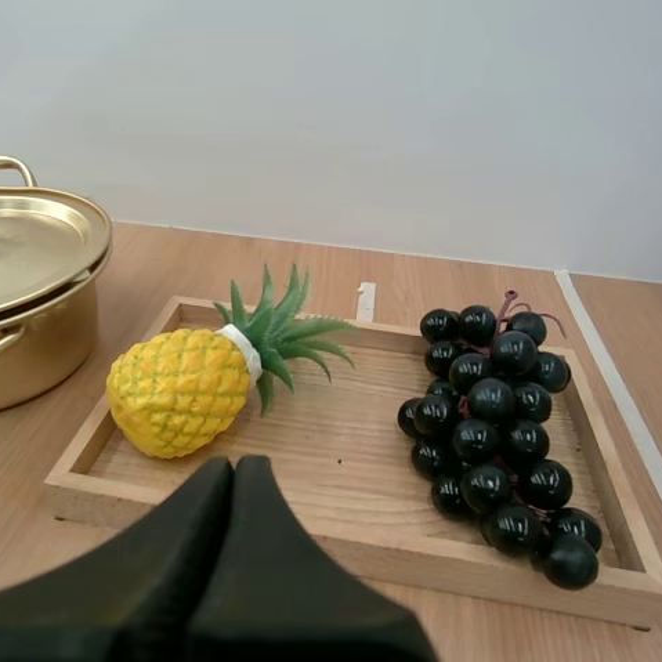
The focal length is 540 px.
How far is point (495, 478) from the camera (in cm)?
22.1
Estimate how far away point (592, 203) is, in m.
0.425
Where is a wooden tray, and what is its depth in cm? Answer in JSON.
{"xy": [332, 440], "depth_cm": 28.3}
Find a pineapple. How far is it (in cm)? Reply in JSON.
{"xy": [178, 386], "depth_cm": 23.4}
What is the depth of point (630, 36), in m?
0.357
